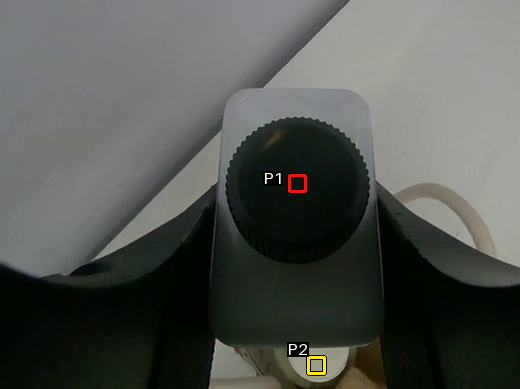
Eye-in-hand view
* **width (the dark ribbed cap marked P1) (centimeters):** 3.2
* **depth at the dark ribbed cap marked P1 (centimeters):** 9.3
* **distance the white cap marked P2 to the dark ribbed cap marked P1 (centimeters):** 26.1
